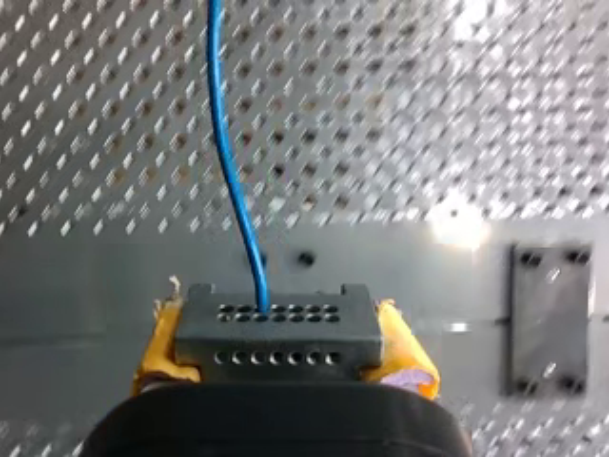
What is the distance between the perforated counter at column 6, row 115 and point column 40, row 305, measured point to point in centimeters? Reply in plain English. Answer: Around 11.8cm, point to point.
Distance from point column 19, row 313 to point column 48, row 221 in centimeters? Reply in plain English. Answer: Just about 6.1cm.
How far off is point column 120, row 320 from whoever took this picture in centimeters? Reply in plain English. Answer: About 35.4cm.
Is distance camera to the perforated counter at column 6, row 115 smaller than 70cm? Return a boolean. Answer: True
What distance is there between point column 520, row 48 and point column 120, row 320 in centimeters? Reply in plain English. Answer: roughly 29.9cm
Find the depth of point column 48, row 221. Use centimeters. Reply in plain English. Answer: About 34.6cm.
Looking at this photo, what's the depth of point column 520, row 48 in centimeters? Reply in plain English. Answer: Roughly 36.3cm.
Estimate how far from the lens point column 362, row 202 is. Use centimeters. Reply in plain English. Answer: Roughly 36.2cm.
